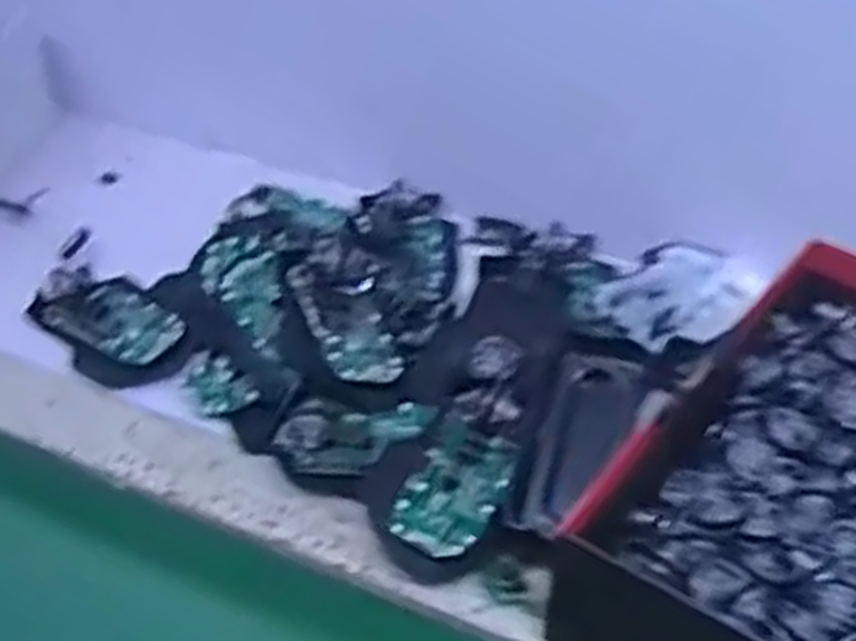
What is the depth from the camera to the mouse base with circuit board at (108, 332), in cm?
66.7
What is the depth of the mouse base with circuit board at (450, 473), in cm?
56.5
